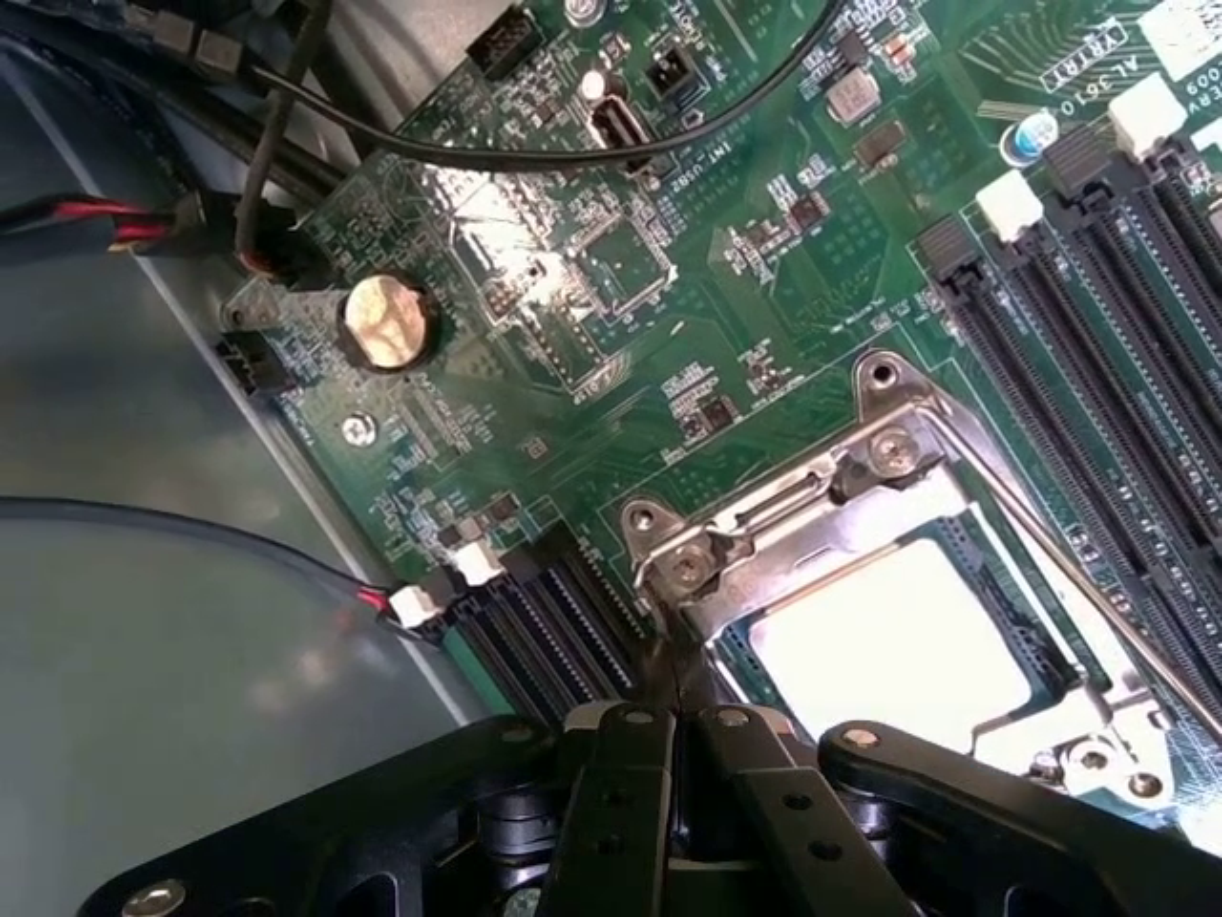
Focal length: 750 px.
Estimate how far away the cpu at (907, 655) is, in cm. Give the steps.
True size ~ 4.2 cm
Edge pixels: (802, 721), (982, 608)
Apparent size = sqrt((982 - 802)**2 + (721 - 608)**2) = 213 px
Distance = focal length * true size / apparent size = 750 * 4.2 / 213 = 14.8 cm
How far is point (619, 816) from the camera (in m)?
0.084
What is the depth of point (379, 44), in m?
0.168
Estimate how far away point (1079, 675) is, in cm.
13.9
